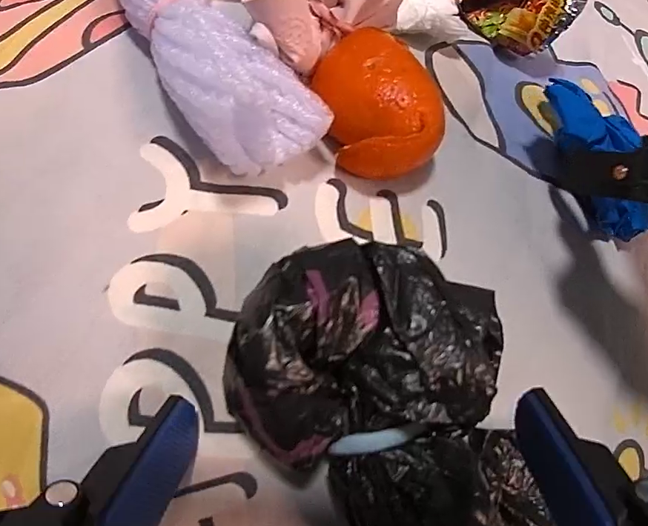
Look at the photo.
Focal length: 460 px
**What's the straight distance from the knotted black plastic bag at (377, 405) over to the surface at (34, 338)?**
Approximately 9.9 cm.

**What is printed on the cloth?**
It has large white letters with black shadows and colorful cartoon-style shapes.

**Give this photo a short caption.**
Gripper above bundled bags and orange peel

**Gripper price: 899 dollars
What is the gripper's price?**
899 dollars

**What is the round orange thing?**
An orange or mandarin peel

